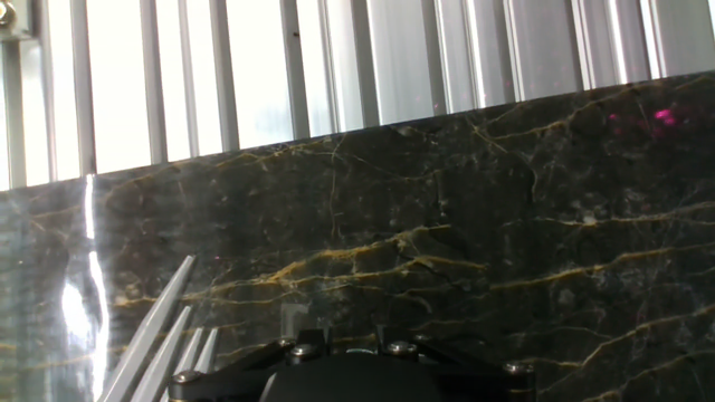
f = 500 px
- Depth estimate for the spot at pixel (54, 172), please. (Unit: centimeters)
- 27.9 cm
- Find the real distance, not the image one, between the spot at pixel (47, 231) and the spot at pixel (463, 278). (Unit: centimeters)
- 22.7 cm
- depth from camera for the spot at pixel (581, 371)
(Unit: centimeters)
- 26.8 cm
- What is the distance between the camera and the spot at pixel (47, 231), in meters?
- 0.275 m
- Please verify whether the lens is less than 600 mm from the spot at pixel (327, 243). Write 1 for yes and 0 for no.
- 1
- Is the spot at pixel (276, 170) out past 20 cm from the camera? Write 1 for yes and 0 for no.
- 1
